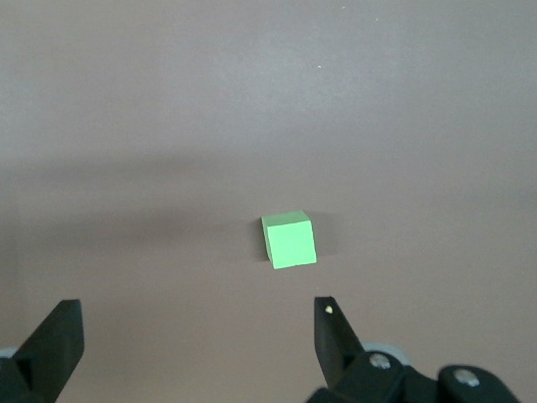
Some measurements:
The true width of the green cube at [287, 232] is 2.5 inches.
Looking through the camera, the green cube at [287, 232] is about 20.7 inches away.
